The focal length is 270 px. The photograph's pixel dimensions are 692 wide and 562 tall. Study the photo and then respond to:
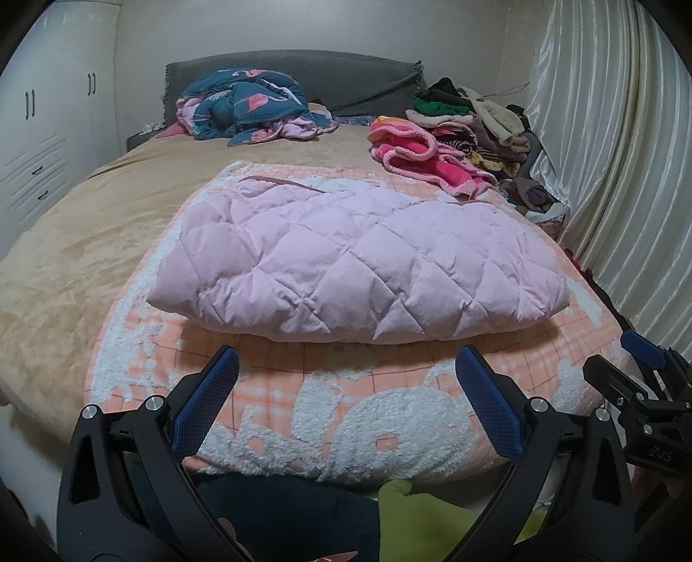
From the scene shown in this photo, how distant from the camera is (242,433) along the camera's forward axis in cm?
22.5

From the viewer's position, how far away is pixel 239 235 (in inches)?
11.51

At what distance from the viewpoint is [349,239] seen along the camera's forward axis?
297mm

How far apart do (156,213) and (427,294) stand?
631 millimetres

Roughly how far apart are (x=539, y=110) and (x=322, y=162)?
1.903 m

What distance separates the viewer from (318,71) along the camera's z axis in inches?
65.38

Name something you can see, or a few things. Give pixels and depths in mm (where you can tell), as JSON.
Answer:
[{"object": "tan bedsheet", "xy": [87, 242]}, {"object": "orange-and-white bear-pattern blanket", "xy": [329, 407], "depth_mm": 260}]

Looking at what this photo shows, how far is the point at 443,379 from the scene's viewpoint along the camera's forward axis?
0.294 meters

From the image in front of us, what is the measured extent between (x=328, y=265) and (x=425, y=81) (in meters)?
2.456

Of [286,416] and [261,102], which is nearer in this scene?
[286,416]

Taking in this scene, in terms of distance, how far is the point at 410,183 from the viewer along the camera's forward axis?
0.813 meters

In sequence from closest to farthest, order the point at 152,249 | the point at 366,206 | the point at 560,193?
the point at 366,206 < the point at 152,249 < the point at 560,193

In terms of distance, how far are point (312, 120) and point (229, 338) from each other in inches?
47.09

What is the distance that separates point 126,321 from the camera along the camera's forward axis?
0.893 feet

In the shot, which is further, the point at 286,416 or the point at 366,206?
the point at 366,206

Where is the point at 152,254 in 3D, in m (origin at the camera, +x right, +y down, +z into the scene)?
(-0.353, -0.038, 0.391)

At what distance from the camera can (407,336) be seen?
0.928ft

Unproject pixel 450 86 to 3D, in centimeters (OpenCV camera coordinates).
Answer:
(85.3, -153.9, 164.7)
